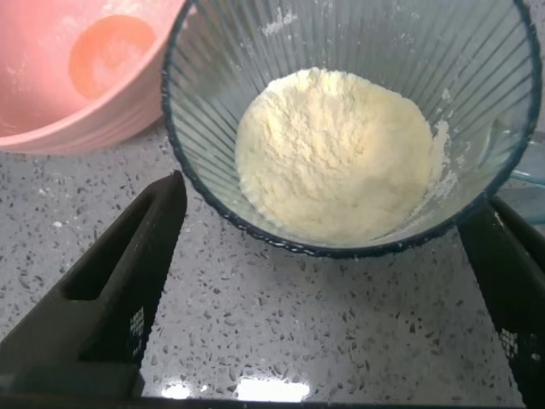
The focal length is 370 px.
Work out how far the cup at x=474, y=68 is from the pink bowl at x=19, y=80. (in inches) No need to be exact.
9
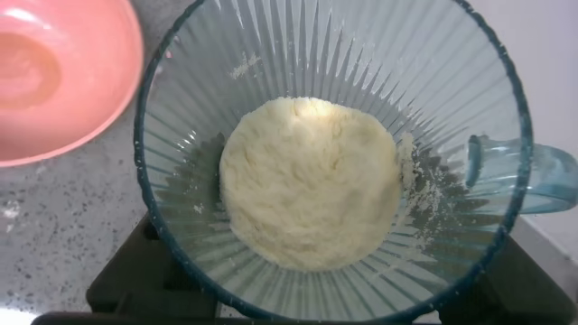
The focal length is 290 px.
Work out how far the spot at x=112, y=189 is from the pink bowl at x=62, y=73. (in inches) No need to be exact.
4
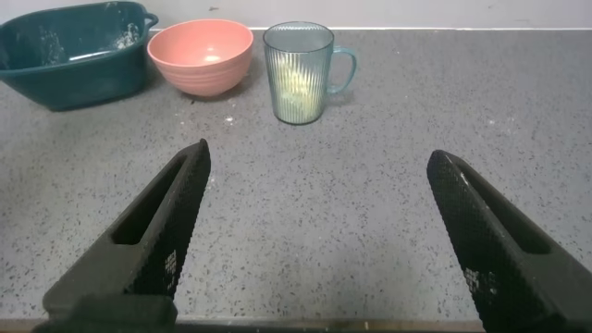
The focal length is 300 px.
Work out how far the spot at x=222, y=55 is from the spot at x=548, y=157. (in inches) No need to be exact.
19
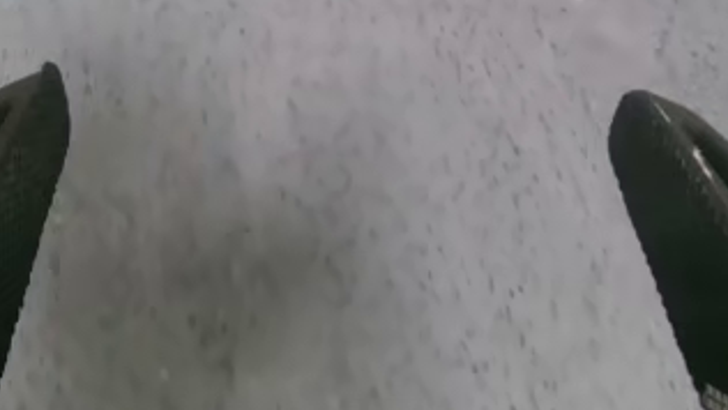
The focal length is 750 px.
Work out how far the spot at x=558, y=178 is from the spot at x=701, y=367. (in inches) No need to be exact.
10
